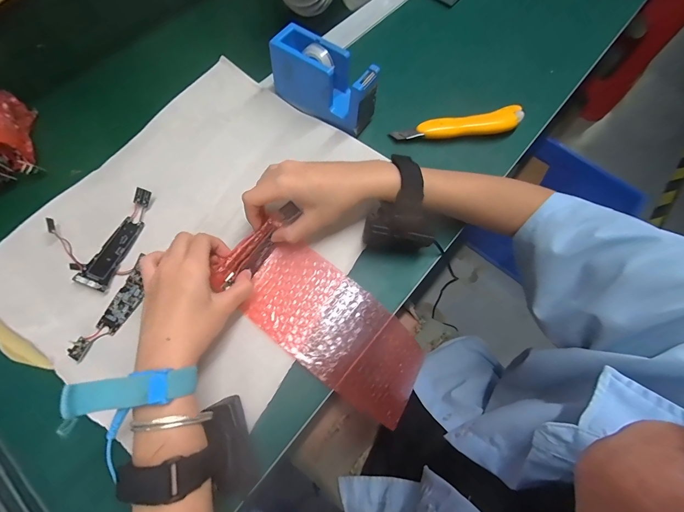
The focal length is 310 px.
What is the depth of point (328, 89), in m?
0.364
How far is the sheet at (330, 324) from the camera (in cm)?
33.8
